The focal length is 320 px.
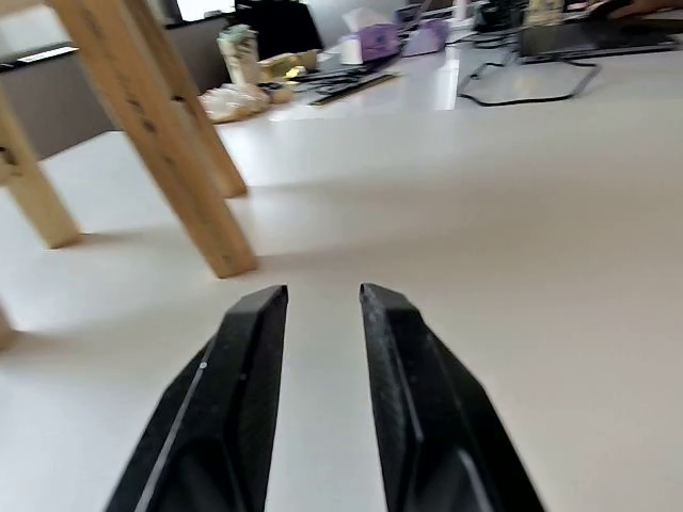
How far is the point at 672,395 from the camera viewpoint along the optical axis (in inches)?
5.08

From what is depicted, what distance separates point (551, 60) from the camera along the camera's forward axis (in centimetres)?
50.6

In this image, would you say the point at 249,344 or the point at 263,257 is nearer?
the point at 249,344

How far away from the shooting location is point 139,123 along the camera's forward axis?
18.4cm

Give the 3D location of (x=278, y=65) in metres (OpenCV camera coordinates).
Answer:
(-0.142, -0.535, 0.831)

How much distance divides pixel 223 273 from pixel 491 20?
3.329 ft

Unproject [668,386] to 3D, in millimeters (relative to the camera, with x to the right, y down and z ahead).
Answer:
(139, 46, 132)

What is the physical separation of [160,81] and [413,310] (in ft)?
0.646

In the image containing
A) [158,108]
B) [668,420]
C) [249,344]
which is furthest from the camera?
[158,108]

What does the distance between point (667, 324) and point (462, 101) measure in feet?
1.278

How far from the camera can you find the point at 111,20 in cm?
16.0

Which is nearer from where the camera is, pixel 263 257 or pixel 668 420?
pixel 668 420

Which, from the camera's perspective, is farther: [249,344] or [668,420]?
[668,420]

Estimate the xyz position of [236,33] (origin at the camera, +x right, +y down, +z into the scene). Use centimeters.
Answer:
(-22.4, -55.7, 74.8)

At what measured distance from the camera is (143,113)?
0.598 ft

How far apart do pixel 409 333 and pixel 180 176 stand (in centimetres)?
18.6

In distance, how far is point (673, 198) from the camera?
0.715 ft

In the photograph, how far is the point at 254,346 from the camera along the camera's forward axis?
6.8cm

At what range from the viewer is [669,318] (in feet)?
0.508

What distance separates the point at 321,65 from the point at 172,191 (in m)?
0.786

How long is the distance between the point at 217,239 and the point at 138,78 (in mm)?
98

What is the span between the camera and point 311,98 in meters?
0.616

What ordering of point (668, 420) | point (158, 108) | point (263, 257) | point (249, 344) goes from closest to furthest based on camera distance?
point (249, 344) < point (668, 420) < point (158, 108) < point (263, 257)
